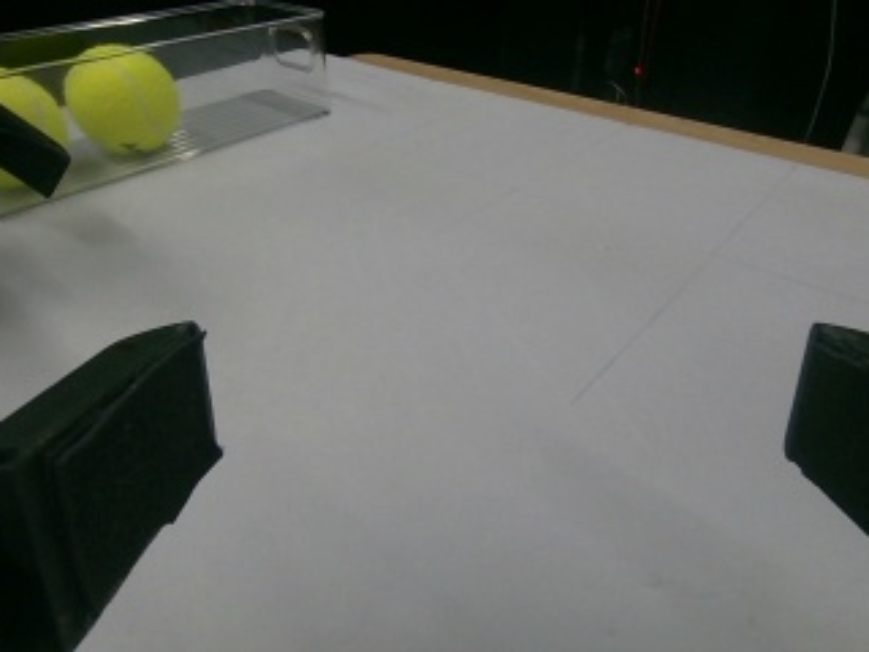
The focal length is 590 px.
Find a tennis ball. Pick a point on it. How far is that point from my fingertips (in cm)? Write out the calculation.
Where the fingertips would meet: at (496, 360), depth: about 11.2 cm
Tennis ball: at (120, 88), depth: about 34.4 cm
Ahead = object depth - fingertip depth = 34.4 - 11.2 = 23.2 cm
Right of the fingertips: about -20.2 cm
Down from the fingertips: about -14.6 cm
Distance = sqrt(ahead^2 + right^2 + down^2) = sqrt(23.2^2 + (-20.2)^2 + (-14.6)^2) = 34.1 cm
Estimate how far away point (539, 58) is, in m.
1.376
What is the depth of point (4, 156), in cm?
26.0
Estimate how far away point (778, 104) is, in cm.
141.0
